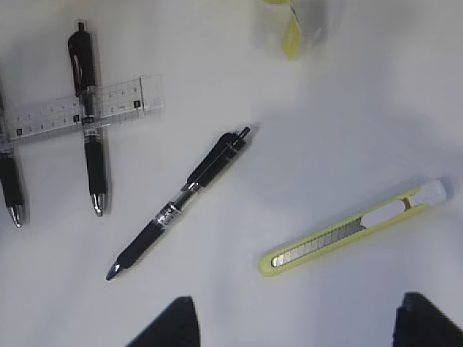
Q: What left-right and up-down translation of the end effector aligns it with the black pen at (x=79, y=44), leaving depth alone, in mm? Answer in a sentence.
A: Shift it 153 mm to the left and 30 mm up.
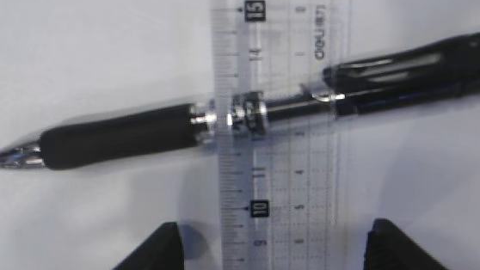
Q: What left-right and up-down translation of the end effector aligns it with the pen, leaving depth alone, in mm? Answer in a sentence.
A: Shift it 48 mm to the right and 47 mm up.
